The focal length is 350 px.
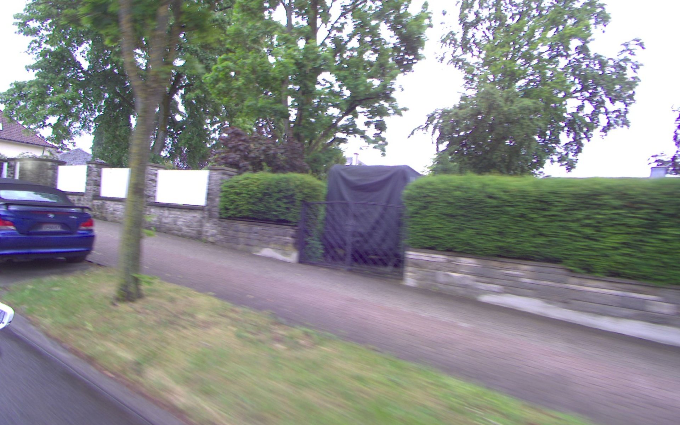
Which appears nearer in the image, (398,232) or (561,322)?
(561,322)

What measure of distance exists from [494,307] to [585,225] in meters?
1.91

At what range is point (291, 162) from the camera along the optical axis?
484 inches

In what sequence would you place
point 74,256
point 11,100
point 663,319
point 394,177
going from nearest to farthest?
point 663,319 < point 74,256 < point 394,177 < point 11,100

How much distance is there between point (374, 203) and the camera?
862 cm

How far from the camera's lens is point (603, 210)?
5.45 metres

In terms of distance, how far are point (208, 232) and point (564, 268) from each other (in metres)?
8.77

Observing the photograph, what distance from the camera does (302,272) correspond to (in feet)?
24.8

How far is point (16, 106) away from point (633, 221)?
27.2m

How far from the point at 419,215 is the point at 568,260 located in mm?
2607

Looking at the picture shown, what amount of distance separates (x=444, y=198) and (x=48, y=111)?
2116 centimetres

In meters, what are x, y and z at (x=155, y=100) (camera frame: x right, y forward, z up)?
(-2.38, 4.47, 1.50)

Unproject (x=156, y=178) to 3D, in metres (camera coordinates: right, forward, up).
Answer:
(-6.27, 11.87, 1.42)

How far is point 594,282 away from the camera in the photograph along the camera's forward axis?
552 centimetres

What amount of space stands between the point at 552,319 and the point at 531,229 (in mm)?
1440

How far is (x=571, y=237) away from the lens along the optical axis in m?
5.63

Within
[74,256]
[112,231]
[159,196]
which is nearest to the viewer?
[74,256]

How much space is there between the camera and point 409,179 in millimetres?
8584

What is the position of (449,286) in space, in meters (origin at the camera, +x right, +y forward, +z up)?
(2.08, 6.70, -1.19)

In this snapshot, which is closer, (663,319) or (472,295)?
(663,319)

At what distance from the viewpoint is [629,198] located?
5340 millimetres

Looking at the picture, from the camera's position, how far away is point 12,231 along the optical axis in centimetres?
522
